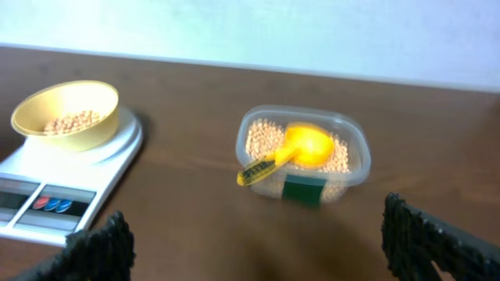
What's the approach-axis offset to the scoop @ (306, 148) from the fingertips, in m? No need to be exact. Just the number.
0.21

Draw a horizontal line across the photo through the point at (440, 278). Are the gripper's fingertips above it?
yes

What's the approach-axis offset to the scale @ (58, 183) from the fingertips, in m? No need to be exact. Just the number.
0.18

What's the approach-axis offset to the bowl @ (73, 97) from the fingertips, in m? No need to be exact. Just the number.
0.28

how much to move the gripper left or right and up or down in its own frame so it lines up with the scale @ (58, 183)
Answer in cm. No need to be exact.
23 to the left; 10 down

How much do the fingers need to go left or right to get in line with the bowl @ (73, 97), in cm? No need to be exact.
25 to the left

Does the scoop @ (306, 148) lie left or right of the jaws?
right

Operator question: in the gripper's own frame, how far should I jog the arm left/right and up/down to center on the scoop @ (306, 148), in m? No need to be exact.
0.07 to the right; 0.07 down

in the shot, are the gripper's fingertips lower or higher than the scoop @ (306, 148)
lower

